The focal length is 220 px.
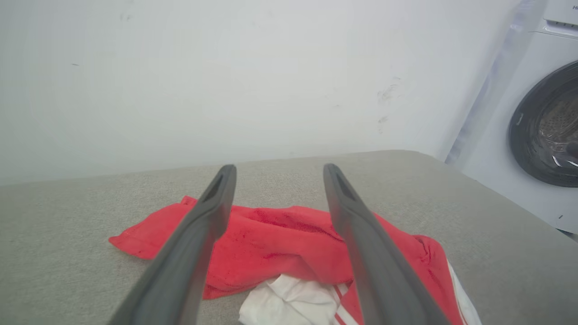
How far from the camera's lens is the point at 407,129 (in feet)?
2.75

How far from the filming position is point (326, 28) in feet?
1.87

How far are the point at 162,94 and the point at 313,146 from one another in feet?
1.47

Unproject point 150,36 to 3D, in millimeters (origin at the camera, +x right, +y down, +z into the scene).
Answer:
(-287, -249, 455)

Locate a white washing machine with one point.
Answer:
(537, 126)

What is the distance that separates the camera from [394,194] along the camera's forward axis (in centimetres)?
39.9

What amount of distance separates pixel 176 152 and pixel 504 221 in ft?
2.37

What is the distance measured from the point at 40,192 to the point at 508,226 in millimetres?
754

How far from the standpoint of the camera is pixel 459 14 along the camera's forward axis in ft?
2.15

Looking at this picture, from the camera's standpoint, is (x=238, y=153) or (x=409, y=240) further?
(x=238, y=153)

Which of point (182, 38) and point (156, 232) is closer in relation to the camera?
point (156, 232)

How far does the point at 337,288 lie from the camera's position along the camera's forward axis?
22.4cm

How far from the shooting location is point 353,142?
778 millimetres

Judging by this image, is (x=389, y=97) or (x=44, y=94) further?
(x=389, y=97)

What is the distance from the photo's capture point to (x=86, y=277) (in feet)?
0.68

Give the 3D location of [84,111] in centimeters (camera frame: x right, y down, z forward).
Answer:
(-44.8, -9.6, 47.3)

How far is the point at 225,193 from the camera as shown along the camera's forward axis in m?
0.09

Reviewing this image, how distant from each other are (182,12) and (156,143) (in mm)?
310

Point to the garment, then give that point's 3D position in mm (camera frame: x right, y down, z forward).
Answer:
[271,243], at (-15, 88, 218)
